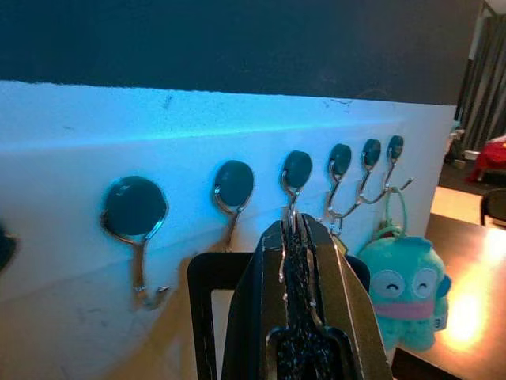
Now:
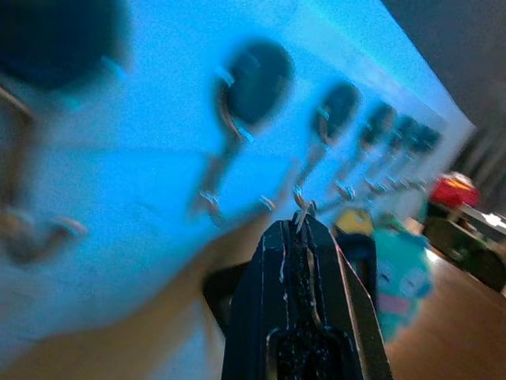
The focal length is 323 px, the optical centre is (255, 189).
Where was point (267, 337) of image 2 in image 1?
on the gripper
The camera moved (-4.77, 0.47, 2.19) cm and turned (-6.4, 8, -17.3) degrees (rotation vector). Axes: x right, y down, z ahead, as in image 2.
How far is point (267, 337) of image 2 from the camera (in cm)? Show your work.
In image 1: it moves with the camera, so can't triangulate
Estimated depth ≈ 6.4 cm
